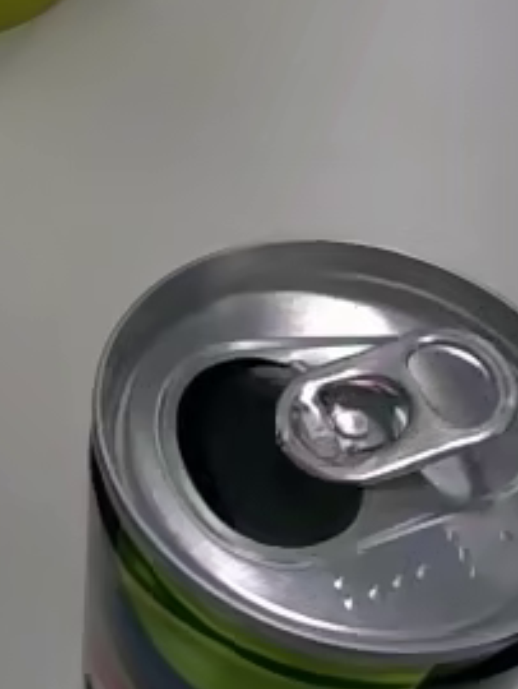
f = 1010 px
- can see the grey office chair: Nope
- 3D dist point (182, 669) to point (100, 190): 20.6 cm
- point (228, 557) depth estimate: 9.1 cm
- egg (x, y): Not in frame
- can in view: Yep
